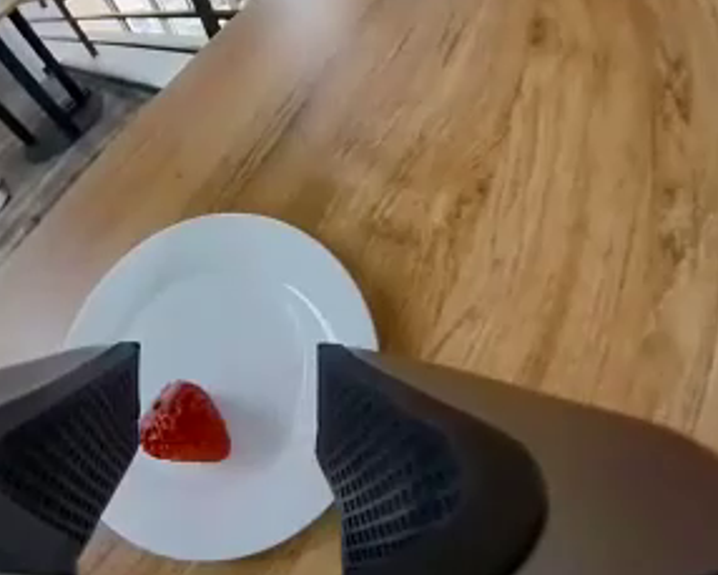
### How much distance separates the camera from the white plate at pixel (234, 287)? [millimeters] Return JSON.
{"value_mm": 190}

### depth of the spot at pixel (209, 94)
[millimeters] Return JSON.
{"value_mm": 246}

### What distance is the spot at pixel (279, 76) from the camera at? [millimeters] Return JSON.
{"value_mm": 242}

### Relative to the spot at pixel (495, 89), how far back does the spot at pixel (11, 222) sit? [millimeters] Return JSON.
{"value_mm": 1016}

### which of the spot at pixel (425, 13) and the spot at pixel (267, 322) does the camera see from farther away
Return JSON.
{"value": "spot at pixel (425, 13)"}

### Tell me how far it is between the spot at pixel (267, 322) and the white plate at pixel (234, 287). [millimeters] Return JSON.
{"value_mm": 26}

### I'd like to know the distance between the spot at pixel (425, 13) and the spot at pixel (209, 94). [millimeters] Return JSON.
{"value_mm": 180}

